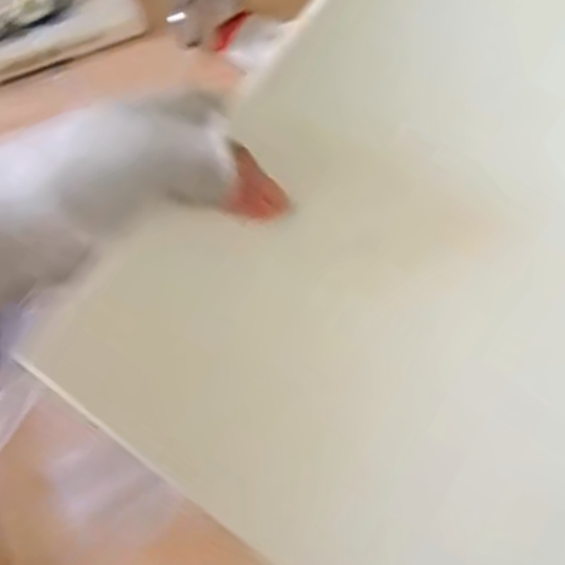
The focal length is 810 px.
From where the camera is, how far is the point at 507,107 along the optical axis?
326mm

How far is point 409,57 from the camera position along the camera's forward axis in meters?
0.32

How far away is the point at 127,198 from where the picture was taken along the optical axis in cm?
26.6

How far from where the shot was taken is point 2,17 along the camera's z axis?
901 mm

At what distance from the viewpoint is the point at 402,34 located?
0.32 m

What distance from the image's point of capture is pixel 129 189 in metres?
0.26

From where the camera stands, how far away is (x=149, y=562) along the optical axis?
0.61 meters

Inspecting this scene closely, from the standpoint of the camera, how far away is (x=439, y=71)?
1.062 feet

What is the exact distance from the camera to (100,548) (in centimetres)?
61.8
